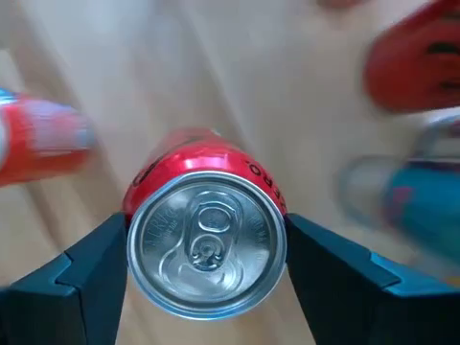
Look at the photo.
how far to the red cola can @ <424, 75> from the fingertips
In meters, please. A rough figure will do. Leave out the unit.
0.16
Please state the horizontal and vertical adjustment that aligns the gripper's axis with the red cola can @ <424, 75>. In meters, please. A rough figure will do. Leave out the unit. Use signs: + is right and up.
0.13, 0.05
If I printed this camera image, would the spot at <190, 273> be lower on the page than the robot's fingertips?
yes
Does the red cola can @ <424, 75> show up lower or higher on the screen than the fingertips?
higher
